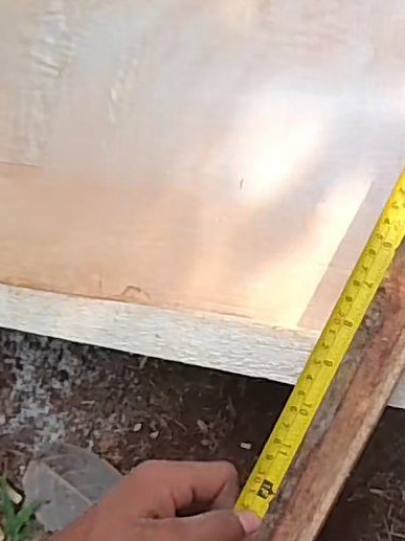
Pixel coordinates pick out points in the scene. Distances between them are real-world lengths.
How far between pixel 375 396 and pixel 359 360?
24 millimetres

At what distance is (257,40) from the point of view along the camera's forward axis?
0.512 meters

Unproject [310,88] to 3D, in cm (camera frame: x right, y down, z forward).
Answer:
(8.6, -13.6, 49.1)

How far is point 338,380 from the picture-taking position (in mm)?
370

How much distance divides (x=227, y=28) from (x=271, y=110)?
7.5cm

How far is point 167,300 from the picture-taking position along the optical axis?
51.2 centimetres

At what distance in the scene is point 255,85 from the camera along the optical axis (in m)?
0.510

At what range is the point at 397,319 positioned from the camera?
36.8cm

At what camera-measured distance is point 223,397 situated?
20.68 inches

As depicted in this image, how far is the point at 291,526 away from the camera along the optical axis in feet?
1.162

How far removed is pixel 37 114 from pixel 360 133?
0.277 meters

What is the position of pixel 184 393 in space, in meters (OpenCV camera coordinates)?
(-0.014, 0.110, 0.540)

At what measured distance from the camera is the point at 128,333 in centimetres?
47.3

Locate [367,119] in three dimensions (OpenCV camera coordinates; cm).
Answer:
(12.6, -11.0, 46.9)

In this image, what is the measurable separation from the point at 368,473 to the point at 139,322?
0.742ft

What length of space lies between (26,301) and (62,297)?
27mm

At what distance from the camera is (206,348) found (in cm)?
44.8

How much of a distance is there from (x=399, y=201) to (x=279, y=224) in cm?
15.0
